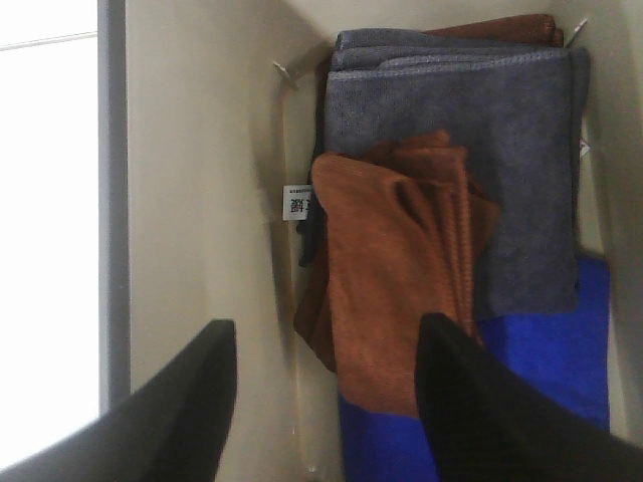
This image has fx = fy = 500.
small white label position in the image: (294, 204)
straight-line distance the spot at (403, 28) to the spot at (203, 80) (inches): 6
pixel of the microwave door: Can't see any microwave door.
